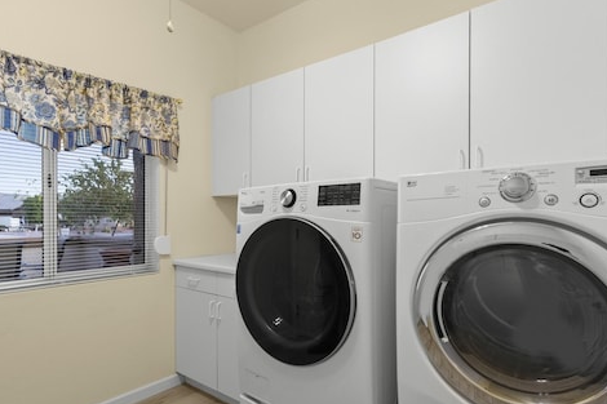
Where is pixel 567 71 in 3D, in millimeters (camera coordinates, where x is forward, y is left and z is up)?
(1435, -961, 471)

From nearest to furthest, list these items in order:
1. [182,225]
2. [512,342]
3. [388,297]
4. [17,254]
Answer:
1. [512,342]
2. [388,297]
3. [17,254]
4. [182,225]

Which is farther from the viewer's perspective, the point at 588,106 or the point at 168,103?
the point at 168,103

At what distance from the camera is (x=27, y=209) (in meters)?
1.81

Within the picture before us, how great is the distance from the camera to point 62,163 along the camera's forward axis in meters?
1.96

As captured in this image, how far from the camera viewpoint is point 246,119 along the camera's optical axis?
248 centimetres

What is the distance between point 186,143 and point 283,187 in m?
1.34

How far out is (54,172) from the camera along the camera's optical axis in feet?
6.28

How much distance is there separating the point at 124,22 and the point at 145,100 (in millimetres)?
464

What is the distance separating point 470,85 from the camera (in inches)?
64.6

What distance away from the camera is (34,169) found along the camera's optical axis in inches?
72.6

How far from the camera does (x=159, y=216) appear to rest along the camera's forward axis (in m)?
2.35

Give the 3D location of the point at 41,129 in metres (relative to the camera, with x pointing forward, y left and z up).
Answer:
(1.81, 1.33, 0.36)

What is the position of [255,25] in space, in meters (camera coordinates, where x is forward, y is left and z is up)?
(2.95, 0.39, 1.37)

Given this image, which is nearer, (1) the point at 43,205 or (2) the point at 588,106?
(2) the point at 588,106

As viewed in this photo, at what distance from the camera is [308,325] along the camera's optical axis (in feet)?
4.47

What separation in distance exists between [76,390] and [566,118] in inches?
104

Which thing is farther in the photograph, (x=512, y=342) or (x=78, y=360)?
(x=78, y=360)

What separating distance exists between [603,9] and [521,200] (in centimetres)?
92

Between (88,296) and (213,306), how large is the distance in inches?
27.8

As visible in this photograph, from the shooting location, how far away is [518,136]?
4.97ft

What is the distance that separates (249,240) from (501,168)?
956 millimetres

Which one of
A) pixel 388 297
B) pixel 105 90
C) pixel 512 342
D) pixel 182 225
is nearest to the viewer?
pixel 512 342
